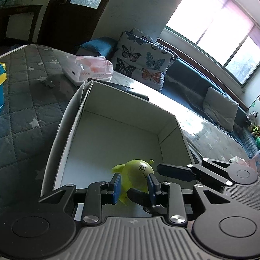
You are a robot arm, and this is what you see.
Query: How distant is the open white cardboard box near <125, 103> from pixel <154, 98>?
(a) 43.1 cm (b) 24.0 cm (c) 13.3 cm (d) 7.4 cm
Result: (b) 24.0 cm
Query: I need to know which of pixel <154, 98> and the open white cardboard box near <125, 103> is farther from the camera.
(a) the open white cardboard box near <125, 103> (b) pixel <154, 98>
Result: (b) pixel <154, 98>
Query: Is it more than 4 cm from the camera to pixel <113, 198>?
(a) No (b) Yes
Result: (b) Yes
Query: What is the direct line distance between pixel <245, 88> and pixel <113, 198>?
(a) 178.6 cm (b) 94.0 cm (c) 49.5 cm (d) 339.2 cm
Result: (d) 339.2 cm
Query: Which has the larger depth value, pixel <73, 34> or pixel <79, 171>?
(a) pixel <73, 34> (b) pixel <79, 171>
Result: (a) pixel <73, 34>
